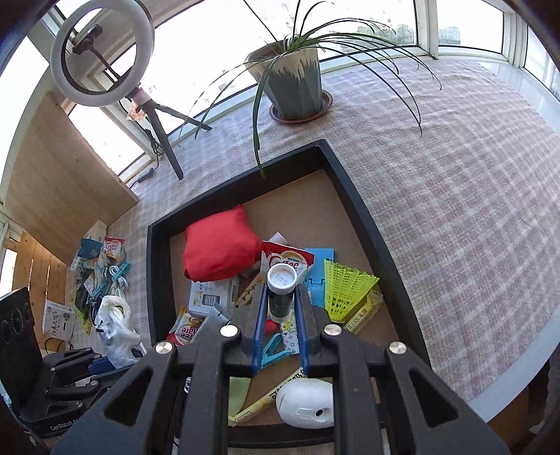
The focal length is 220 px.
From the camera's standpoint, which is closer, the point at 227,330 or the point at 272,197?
the point at 227,330

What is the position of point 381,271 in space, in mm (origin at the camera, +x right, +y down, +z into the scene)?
(103, 39, 200)

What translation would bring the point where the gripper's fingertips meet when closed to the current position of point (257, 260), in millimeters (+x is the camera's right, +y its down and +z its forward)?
(-28, -5, 119)

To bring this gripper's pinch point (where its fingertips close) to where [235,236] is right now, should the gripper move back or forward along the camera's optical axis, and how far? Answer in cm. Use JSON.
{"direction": "forward", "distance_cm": 11.9}

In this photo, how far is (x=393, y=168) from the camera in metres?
0.275

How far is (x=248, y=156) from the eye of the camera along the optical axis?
378 mm

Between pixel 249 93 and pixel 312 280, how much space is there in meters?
0.479

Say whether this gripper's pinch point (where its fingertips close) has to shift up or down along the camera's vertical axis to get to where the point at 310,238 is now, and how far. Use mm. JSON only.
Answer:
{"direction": "up", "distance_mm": 30}

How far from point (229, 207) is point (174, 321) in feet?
0.662

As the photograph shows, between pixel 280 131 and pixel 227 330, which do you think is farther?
pixel 280 131

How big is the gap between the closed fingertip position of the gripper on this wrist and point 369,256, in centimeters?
14.1

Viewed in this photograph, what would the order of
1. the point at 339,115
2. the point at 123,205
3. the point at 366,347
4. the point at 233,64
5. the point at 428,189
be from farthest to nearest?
the point at 123,205
the point at 233,64
the point at 339,115
the point at 428,189
the point at 366,347

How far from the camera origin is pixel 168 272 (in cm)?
32.0

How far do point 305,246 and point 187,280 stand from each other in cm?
19.1

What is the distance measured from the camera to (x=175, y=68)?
35.4 centimetres

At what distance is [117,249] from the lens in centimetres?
41.1

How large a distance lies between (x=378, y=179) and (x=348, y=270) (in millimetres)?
156

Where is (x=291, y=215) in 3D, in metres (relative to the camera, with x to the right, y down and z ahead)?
(0.014, -0.024, 0.299)

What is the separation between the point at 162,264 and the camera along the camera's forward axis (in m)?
0.317

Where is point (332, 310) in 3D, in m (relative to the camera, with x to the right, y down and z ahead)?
(0.052, 0.079, 0.205)

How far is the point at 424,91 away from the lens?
1.042 ft

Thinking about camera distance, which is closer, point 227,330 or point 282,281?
point 227,330

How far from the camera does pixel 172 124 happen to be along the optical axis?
0.484 meters

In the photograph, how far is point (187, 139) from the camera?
493mm

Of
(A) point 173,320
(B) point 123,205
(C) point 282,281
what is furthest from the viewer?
(B) point 123,205

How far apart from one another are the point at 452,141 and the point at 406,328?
318 millimetres

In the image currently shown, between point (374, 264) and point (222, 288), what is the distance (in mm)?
182
